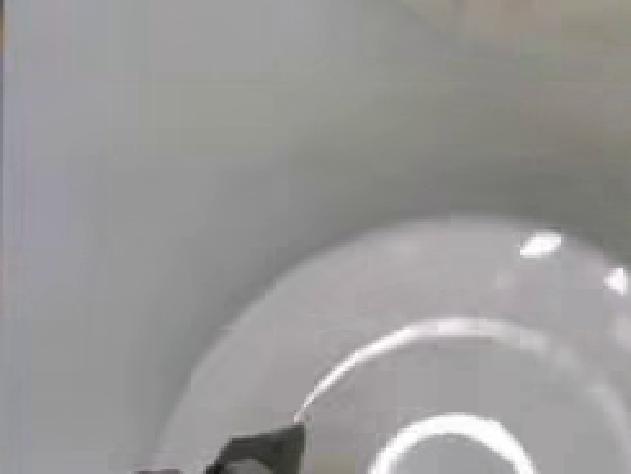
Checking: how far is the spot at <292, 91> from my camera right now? Maybe 44.2 cm.
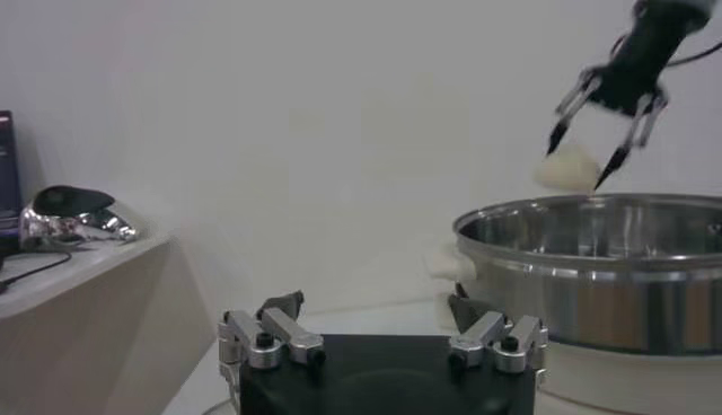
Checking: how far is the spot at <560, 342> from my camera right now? Maybe 29.6 cm.
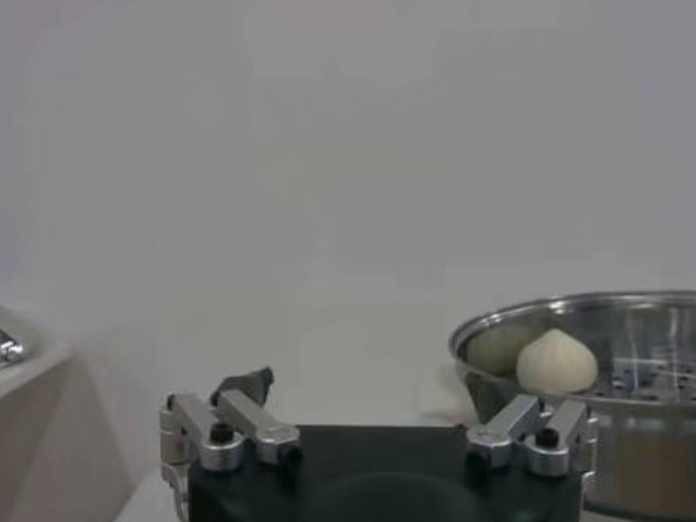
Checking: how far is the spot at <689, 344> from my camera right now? Maybe 48.0 cm.
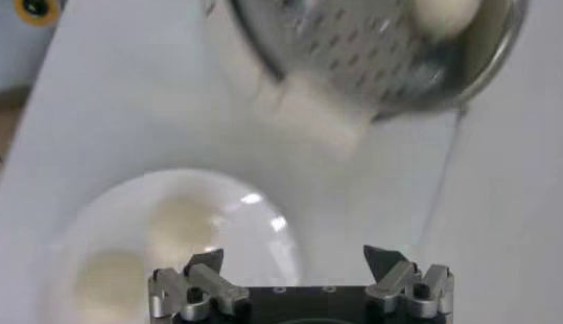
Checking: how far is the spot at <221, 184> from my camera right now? Maybe 42.6 cm.
